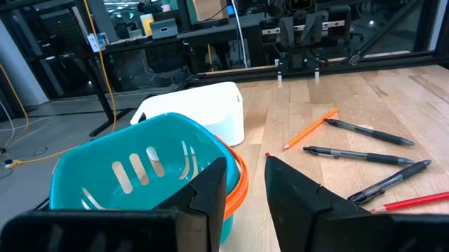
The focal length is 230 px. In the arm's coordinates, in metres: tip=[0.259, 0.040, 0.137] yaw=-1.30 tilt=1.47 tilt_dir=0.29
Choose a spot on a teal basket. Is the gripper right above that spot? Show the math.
Teal basket: at (127, 170)
Spot straight below the gripper: below the image
Offset right in the image ~ -0.187 m
Offset up in the image ~ 0.196 m
Image right, in the arm's axes = (cos(yaw), sin(yaw)) = (cos(-1.30), sin(-1.30)) = (0.267, -0.964)
Image up, in the arm's axes = (-sin(yaw), cos(yaw)) = (0.964, 0.267)
Move = offset right * image right + offset up * image up = -0.187 * (0.267, -0.964) + 0.196 * (0.964, 0.267) = (0.139, 0.233) m
Target = tip + move = (0.259, 0.040) + (0.139, 0.233) = (0.398, 0.273) m
Length of the move = sqrt(0.139**2 + 0.233**2) = 0.271 m
Lined up (within 0.02 m)? 0.271 >= 0.02, so no
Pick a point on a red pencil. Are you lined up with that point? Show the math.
Red pencil: at (438, 197)
Spot straight below the gripper: below the image
Offset right in the image ~ 0.200 m
Offset up in the image ~ 0.099 m
Image right, in the arm's axes = (cos(yaw), sin(yaw)) = (cos(-1.30), sin(-1.30)) = (0.267, -0.964)
Image up, in the arm's axes = (-sin(yaw), cos(yaw)) = (0.964, 0.267)
Move = offset right * image right + offset up * image up = 0.200 * (0.267, -0.964) + 0.099 * (0.964, 0.267) = (0.149, -0.166) m
Target = tip + move = (0.259, 0.040) + (0.149, -0.166) = (0.408, -0.126) m
Length of the move = sqrt(0.149**2 + (-0.166)**2) = 0.223 m
Lined up (within 0.02 m)? 0.223 >= 0.02, so no
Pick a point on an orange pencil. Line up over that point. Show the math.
Orange pencil: at (293, 141)
Spot straight below the gripper: below the image
Offset right in the image ~ 0.081 m
Offset up in the image ~ 0.250 m
Image right, in the arm's axes = (cos(yaw), sin(yaw)) = (cos(-1.30), sin(-1.30)) = (0.267, -0.964)
Image up, in the arm's axes = (-sin(yaw), cos(yaw)) = (0.964, 0.267)
Move = offset right * image right + offset up * image up = 0.081 * (0.267, -0.964) + 0.250 * (0.964, 0.267) = (0.263, -0.011) m
Target = tip + move = (0.259, 0.040) + (0.263, -0.011) = (0.522, 0.029) m
Length of the move = sqrt(0.263**2 + (-0.011)**2) = 0.263 m
Lined up to begin with (within 0.02 m)? 0.263 >= 0.02, so no
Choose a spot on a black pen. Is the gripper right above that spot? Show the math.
Black pen: at (395, 139)
Spot straight below the gripper: below the image
Offset right in the image ~ 0.223 m
Offset up in the image ~ 0.208 m
Image right, in the arm's axes = (cos(yaw), sin(yaw)) = (cos(-1.30), sin(-1.30)) = (0.267, -0.964)
Image up, in the arm's axes = (-sin(yaw), cos(yaw)) = (0.964, 0.267)
Move = offset right * image right + offset up * image up = 0.223 * (0.267, -0.964) + 0.208 * (0.964, 0.267) = (0.260, -0.159) m
Target = tip + move = (0.259, 0.040) + (0.260, -0.159) = (0.519, -0.119) m
Length of the move = sqrt(0.260**2 + (-0.159)**2) = 0.305 m
Lined up (within 0.02 m)? 0.305 >= 0.02, so no
